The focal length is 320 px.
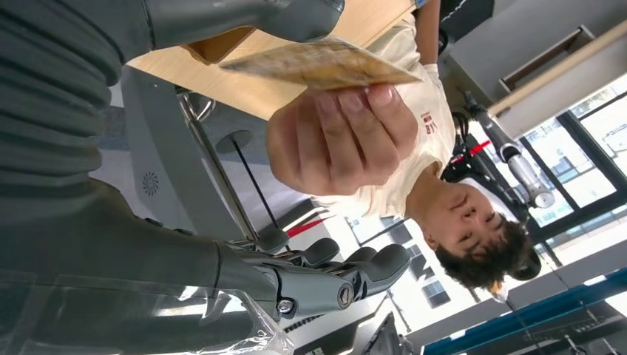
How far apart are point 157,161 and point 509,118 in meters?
2.67

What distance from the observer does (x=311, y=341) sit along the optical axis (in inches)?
210.92

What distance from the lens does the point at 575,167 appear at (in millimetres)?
4549

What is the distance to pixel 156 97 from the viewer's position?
134.5cm

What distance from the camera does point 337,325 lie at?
5.32 meters

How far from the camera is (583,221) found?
4.51m

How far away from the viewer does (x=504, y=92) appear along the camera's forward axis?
7.538 feet

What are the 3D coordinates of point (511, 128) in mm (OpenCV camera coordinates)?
(1643, -438, 2613)

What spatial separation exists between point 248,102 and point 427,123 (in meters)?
0.55

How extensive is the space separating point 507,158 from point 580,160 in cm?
402.1

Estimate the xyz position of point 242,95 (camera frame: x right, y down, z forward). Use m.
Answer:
(-0.129, -0.160, 0.591)

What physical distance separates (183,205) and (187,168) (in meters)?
0.17

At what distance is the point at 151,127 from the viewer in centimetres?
124.3

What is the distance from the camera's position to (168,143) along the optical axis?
1.26 m

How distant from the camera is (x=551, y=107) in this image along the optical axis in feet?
8.20

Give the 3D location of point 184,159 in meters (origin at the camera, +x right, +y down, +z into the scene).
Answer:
(-0.513, -0.088, 1.275)
